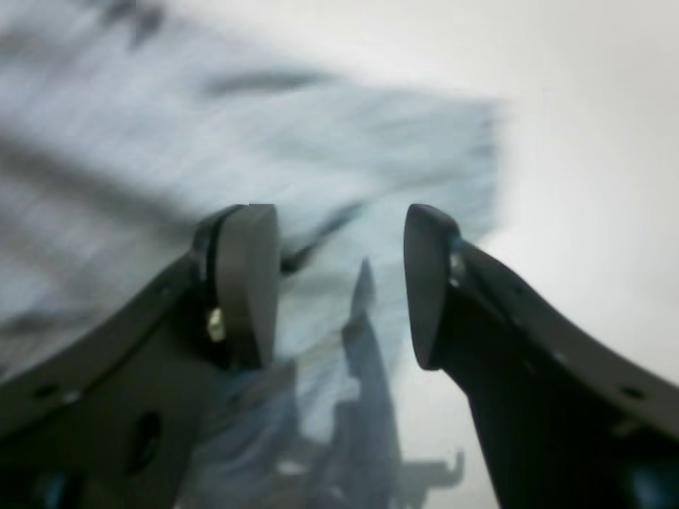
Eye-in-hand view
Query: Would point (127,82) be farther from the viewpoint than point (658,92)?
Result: nope
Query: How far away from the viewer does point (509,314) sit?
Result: about 6.6 cm
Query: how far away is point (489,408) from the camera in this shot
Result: about 7.4 cm
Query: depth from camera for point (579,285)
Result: about 21.5 cm
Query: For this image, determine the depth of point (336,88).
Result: about 20.0 cm
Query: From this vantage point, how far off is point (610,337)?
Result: about 21.7 cm
